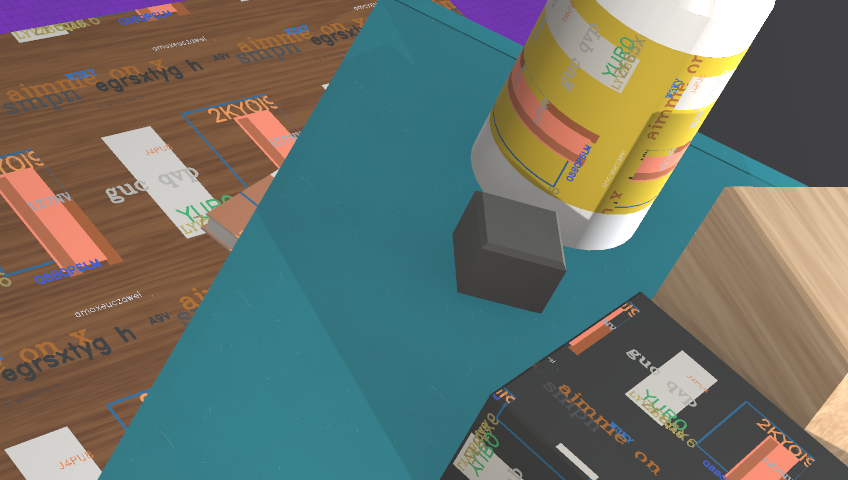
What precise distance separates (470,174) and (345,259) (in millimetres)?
67

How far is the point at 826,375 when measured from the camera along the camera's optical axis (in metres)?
0.44

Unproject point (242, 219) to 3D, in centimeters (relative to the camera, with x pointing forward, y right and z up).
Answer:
(97.5, -9.9, 1.1)

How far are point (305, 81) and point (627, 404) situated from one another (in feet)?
2.33

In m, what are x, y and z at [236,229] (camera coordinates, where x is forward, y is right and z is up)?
(0.967, -0.102, 0.006)

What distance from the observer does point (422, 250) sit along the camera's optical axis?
50.4 centimetres

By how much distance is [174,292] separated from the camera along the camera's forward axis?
93.0 centimetres

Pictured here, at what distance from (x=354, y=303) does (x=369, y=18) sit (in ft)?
0.45

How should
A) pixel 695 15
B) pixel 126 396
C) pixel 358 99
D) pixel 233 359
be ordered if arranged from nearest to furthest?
pixel 233 359
pixel 695 15
pixel 358 99
pixel 126 396

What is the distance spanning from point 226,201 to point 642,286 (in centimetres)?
48.4

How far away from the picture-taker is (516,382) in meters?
0.41

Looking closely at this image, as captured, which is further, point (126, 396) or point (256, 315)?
point (126, 396)

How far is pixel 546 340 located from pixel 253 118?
593mm

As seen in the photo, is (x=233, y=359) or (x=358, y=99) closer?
(x=233, y=359)

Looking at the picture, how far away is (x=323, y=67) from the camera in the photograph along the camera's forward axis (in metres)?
1.13

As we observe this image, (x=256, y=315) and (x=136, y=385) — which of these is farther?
(x=136, y=385)

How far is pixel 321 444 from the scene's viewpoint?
434 millimetres

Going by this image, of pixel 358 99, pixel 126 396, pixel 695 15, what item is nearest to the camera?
pixel 695 15

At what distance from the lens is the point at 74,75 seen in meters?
1.03

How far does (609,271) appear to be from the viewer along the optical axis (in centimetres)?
53.0

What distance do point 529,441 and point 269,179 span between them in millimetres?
617

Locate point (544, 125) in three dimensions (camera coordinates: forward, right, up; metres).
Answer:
(0.511, 0.035, 0.033)

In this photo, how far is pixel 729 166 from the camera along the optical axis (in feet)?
1.96
